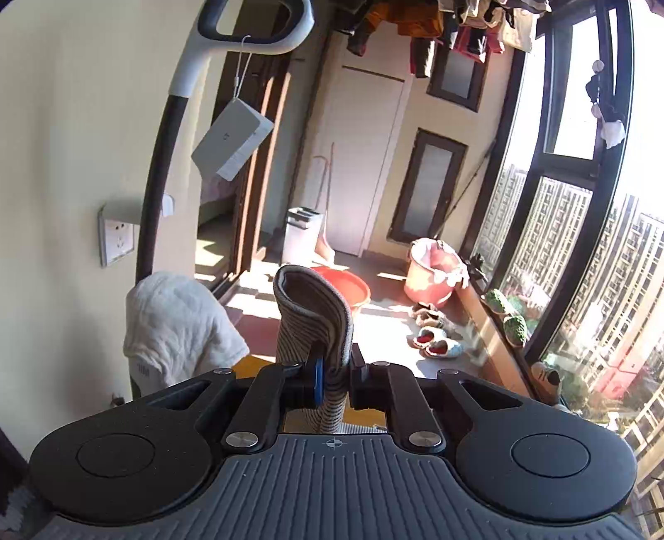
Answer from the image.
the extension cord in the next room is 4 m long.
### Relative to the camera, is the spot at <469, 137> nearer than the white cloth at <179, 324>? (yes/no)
No.

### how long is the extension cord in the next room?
the extension cord in the next room is 4 m long.

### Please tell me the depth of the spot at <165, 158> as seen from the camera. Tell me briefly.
It's 0.34 meters away.

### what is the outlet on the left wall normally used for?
it's used to plug in electrical devices for power.

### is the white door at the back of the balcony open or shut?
shut

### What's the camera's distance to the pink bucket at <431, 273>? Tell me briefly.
I'd estimate 1.95 meters.

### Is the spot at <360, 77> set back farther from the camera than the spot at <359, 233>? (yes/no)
No.

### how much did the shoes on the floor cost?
can't tell from the photo

